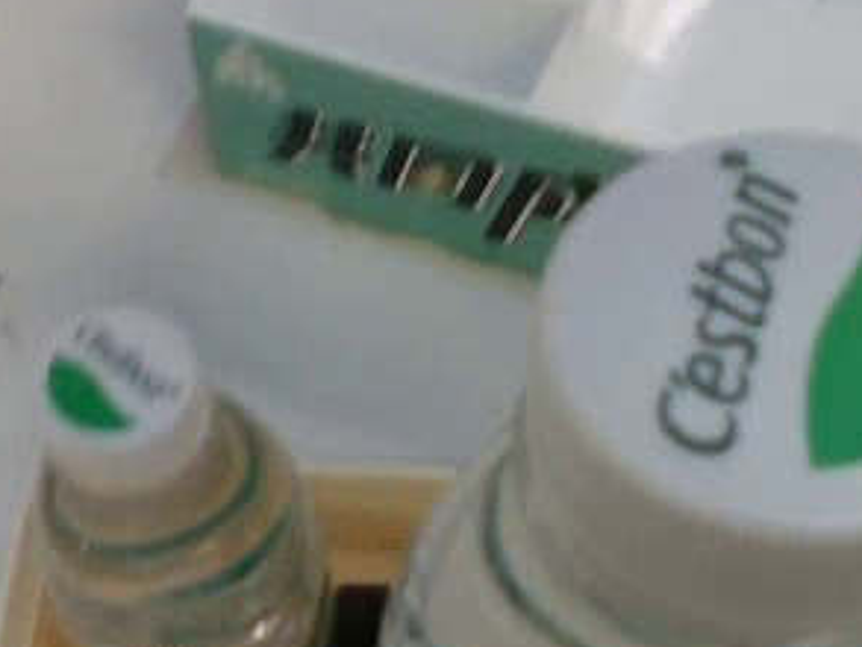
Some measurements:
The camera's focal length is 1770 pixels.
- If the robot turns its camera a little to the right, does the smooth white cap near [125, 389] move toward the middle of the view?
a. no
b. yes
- a
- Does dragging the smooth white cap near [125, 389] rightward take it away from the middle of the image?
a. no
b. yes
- a
